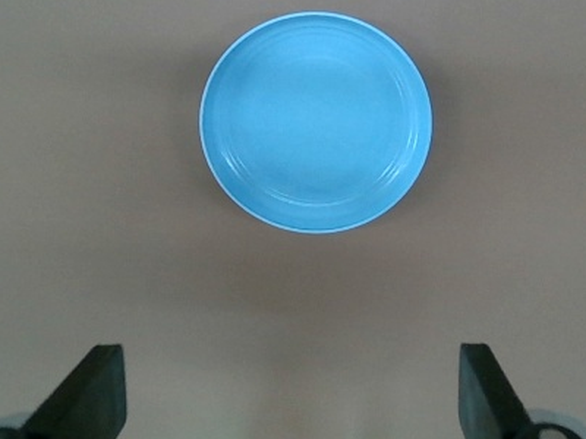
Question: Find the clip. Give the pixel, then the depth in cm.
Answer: Not found

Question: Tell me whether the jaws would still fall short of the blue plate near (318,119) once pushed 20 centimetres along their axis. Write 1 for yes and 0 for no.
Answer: 1

